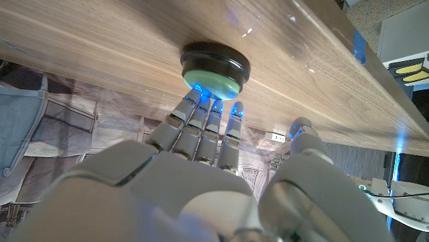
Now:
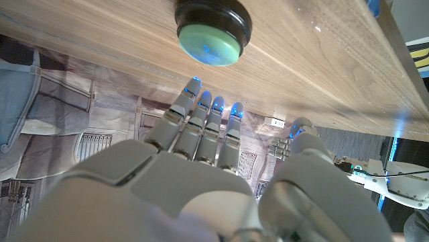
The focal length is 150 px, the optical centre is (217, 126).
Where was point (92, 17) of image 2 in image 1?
[102, 54]
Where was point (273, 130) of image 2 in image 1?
[274, 144]
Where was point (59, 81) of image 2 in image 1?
[65, 103]
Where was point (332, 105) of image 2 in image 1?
[330, 125]
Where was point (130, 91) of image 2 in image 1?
[133, 111]
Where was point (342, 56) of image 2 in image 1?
[336, 90]
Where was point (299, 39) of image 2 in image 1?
[295, 77]
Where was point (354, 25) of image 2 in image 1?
[345, 69]
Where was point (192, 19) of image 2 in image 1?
[197, 66]
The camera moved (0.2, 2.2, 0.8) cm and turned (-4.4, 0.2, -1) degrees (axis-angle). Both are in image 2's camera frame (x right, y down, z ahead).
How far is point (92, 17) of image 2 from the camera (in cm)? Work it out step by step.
In image 1: (102, 54)
Lens distortion: small, but non-square pixels can throw off triangulation
Depth ~ 22.2 cm
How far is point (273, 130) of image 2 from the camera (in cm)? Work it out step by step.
In image 1: (274, 144)
Lens distortion: small
With the camera's turn undone = (274, 144) rotated by (4.4, -0.2, 1) degrees = (273, 133)
Parallax in y = 133 - 130 = 3 px, too small to triangulate
Depth ~ 117.1 cm
